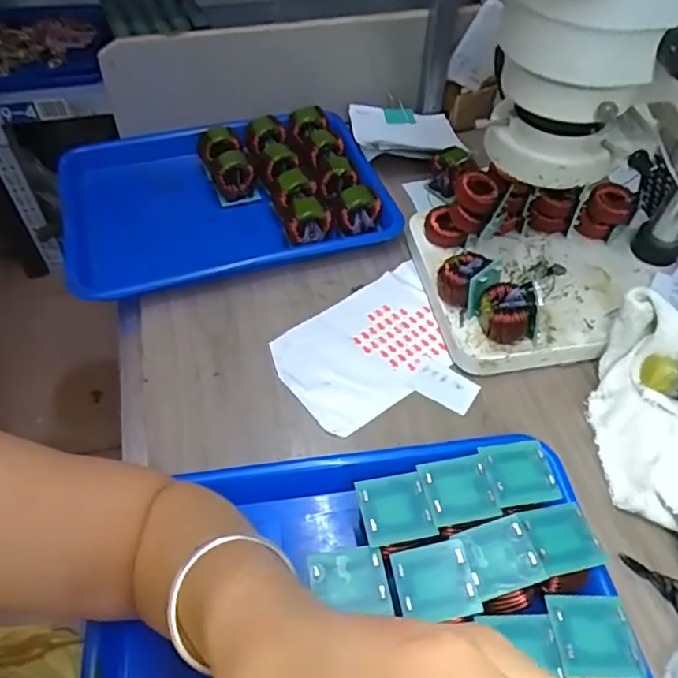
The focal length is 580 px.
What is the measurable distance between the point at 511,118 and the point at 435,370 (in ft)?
0.702

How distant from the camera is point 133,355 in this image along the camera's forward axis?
0.524 metres

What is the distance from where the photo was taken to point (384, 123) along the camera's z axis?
2.356 ft

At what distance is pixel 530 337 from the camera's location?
19.59 inches

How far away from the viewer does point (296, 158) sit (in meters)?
0.634

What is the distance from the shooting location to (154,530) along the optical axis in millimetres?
320

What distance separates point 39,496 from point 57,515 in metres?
0.012

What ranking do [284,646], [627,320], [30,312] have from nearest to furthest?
[284,646] < [627,320] < [30,312]

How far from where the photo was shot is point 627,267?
561 millimetres

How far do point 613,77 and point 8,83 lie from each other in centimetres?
149.2

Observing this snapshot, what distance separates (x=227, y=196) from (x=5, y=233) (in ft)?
4.127

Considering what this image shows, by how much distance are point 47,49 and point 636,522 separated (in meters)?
1.625

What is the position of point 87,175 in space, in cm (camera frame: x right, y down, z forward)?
(-28.7, -18.6, 65.6)

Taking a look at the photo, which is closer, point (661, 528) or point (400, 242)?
point (661, 528)

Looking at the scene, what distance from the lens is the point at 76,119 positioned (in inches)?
53.22

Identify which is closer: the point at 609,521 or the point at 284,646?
the point at 284,646

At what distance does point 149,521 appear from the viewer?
32.0cm

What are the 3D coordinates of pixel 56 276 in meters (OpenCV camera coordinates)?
(-0.816, -0.181, 1.663)

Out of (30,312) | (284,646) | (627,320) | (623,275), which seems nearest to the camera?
(284,646)

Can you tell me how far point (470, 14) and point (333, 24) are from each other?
16.5 cm

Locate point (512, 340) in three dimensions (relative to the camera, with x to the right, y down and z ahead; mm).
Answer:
(149, 2, 495)

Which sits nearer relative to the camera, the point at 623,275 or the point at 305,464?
the point at 305,464

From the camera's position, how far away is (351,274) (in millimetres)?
586
